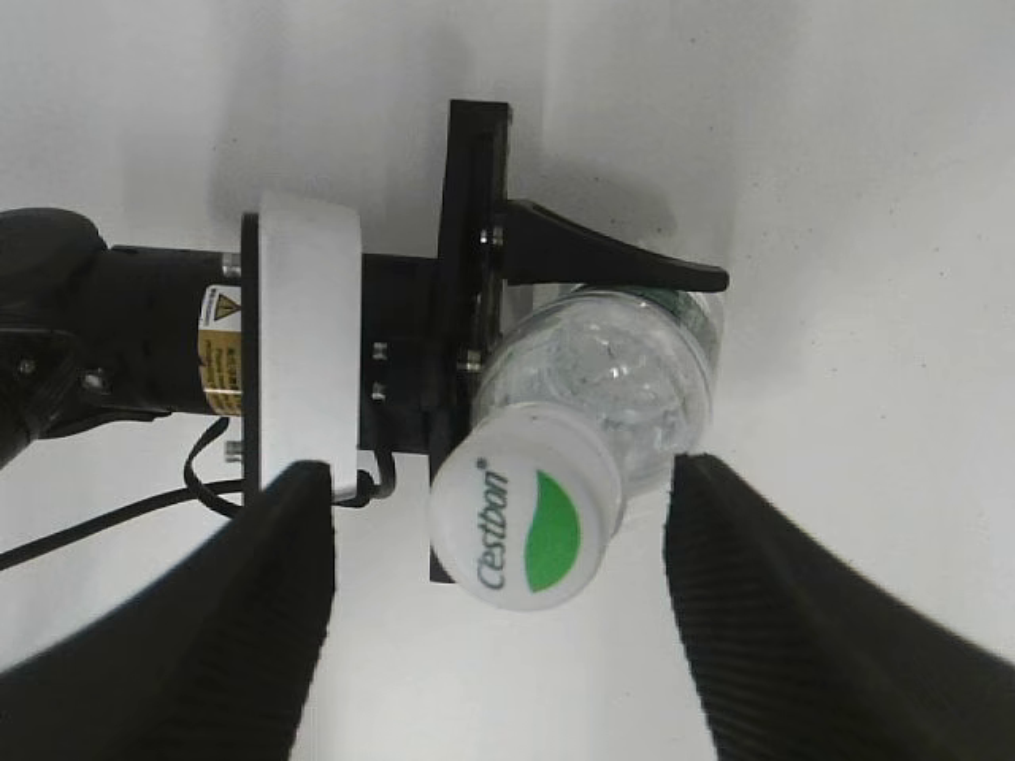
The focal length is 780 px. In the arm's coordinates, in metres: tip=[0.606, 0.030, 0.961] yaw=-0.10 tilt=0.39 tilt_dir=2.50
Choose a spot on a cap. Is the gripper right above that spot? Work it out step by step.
Cap: at (532, 508)
Spot straight below the gripper: (540, 466)
Error right in the picture ≈ 0.000 m
Error up in the picture ≈ -0.007 m
Picture right, in the arm's axes = (cos(yaw), sin(yaw)) = (cos(-0.10), sin(-0.10)) = (0.995, -0.100)
Picture up, in the arm's axes = (-sin(yaw), cos(yaw)) = (0.100, 0.995)
Move = error right * picture right + error up * picture up = 0.000 * (0.995, -0.100) + (-0.007) * (0.100, 0.995) = (-0.001, -0.007) m
New position = tip + move = (0.606, 0.030) + (-0.001, -0.007) = (0.605, 0.023) m
Distance to move = sqrt((-0.001)^2 + (-0.007)^2) = 0.007 m
Lined up (within 0.02 m)? 0.007 < 0.02, so yes
